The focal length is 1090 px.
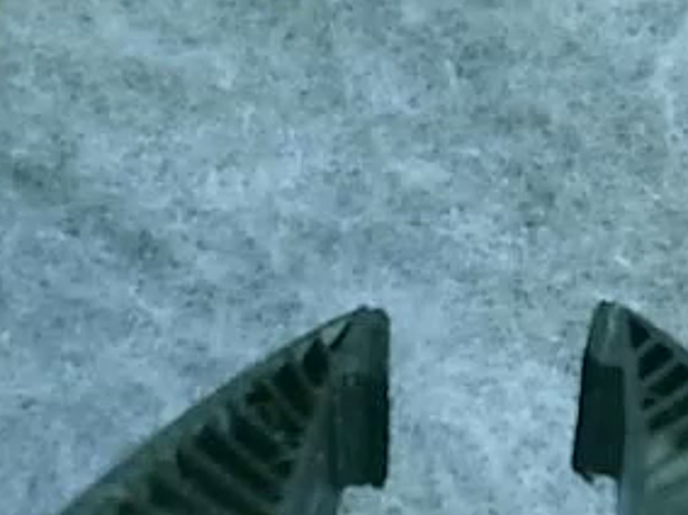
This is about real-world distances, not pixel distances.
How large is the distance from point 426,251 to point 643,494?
6.9 centimetres

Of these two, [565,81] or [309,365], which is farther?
[565,81]

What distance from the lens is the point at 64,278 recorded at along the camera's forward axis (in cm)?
15.3

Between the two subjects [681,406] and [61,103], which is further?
[61,103]

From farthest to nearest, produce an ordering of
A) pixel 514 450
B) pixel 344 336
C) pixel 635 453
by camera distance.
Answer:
pixel 514 450 > pixel 344 336 > pixel 635 453

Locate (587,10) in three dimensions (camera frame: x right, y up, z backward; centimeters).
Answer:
(3.8, 3.8, -16.5)

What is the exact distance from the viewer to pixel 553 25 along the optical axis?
164mm

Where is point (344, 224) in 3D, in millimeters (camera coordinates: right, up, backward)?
(0, 5, -156)

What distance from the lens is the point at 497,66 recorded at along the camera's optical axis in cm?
16.2

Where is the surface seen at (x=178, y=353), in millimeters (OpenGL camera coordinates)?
(-22, -13, -152)

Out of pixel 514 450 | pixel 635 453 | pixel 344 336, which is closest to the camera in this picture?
pixel 635 453

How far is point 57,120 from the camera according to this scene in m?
0.157

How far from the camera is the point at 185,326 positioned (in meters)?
0.152

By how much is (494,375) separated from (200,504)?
0.066m

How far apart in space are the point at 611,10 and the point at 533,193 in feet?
0.107

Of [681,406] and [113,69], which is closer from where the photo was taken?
[681,406]

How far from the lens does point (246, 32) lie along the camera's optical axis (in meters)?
0.161

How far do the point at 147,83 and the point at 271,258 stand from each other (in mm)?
31

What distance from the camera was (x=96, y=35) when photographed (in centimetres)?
15.9

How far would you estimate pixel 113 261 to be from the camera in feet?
0.503

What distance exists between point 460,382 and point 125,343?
45mm

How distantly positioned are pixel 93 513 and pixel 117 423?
0.056 metres

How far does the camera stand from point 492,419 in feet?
0.500
